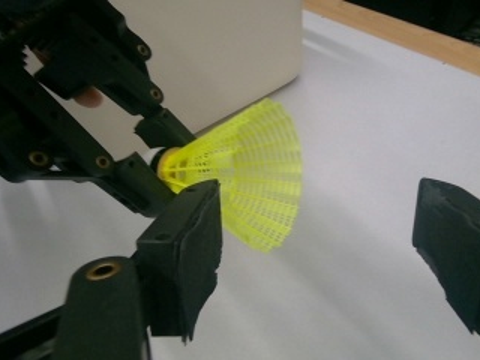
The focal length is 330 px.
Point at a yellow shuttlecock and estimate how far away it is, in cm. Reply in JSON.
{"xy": [245, 153], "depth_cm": 15.1}
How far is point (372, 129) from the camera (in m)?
0.316
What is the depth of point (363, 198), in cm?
26.3
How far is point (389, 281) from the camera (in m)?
0.218
